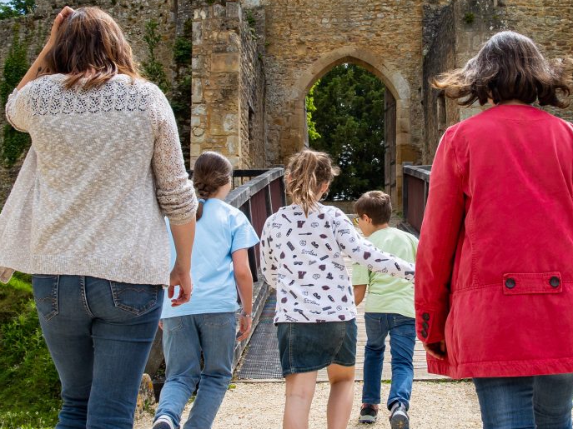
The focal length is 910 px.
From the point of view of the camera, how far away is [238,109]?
562 inches

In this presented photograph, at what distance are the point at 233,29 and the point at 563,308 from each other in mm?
12421

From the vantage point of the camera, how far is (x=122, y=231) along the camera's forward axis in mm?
2540

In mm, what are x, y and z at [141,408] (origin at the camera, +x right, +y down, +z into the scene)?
(-898, 1214, 5760)

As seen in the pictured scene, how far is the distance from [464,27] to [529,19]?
12.3 feet

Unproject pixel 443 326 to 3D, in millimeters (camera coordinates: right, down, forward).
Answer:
(445, 319, 2537)

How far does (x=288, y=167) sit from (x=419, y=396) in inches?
104

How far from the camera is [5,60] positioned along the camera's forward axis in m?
20.7

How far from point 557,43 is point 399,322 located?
13676mm

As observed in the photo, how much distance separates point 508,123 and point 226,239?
6.71 feet

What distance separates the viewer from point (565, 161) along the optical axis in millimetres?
2436

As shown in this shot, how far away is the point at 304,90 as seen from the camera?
1790 cm

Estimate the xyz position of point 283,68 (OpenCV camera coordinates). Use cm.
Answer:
(-3, -288, 1797)

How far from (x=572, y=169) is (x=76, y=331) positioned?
4.70ft

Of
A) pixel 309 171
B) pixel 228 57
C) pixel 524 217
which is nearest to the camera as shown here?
pixel 524 217

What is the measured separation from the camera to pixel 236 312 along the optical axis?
13.9ft

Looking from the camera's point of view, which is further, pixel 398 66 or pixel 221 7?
pixel 398 66

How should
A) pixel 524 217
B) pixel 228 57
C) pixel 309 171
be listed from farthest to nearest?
pixel 228 57 → pixel 309 171 → pixel 524 217

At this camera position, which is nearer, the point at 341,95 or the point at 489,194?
the point at 489,194

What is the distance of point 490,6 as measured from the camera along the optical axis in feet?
46.9

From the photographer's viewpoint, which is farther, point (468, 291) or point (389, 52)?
point (389, 52)

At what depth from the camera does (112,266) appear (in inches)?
97.9

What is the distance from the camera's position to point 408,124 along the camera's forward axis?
1734cm
